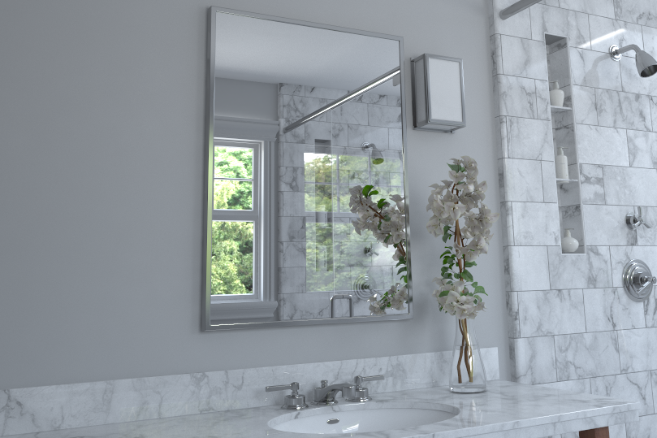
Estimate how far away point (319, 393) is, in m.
2.079
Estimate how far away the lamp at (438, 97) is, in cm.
257.9
